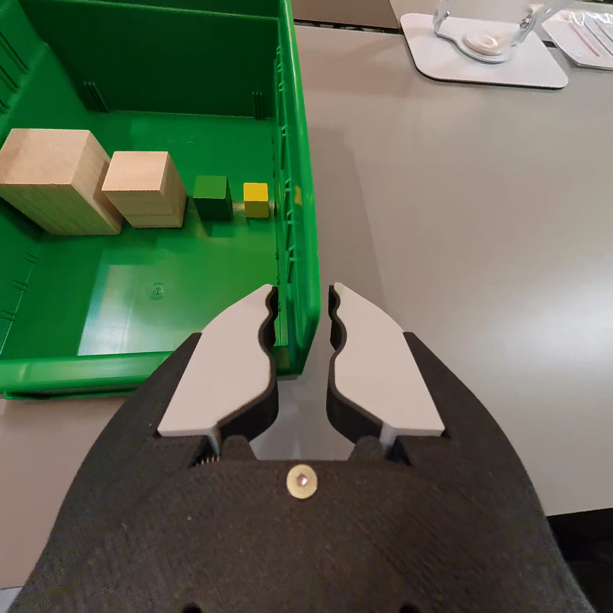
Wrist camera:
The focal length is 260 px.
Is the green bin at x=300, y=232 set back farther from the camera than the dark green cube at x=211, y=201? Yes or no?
no

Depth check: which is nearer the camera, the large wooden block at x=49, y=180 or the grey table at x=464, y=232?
the large wooden block

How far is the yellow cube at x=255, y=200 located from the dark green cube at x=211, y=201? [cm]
My estimate is 3.4 centimetres.

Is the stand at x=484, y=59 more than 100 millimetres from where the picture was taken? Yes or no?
yes

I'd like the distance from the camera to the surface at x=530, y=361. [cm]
20.4 centimetres, roughly.

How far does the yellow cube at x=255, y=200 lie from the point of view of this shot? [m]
The yellow cube at x=255, y=200 sits about 0.211 metres away.

